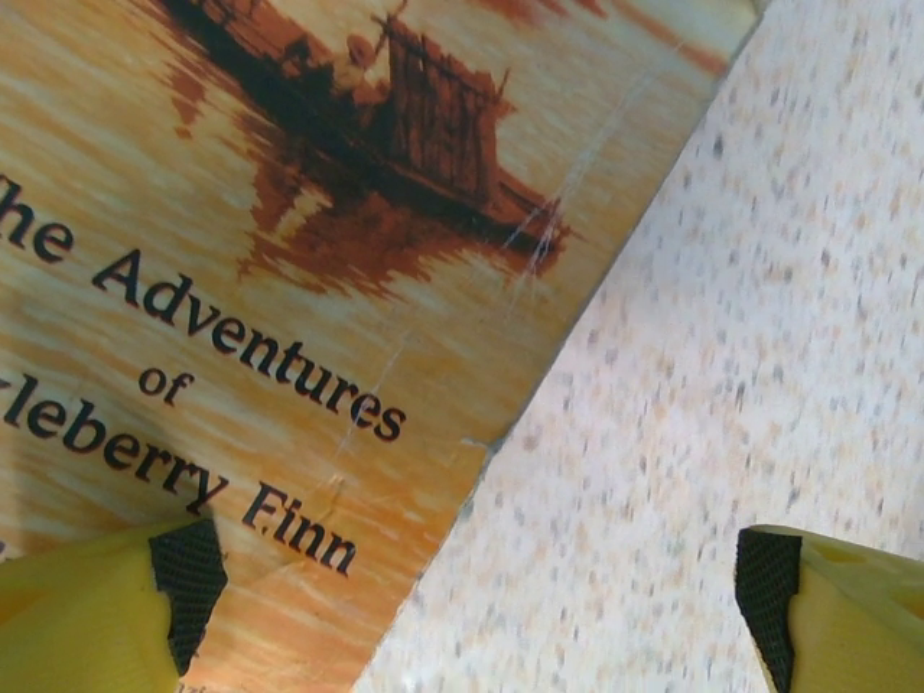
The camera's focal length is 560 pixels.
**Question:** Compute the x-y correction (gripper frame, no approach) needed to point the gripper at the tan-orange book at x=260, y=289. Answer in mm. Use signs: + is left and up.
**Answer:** +33, +41

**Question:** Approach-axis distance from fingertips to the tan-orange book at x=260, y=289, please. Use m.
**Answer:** 0.013

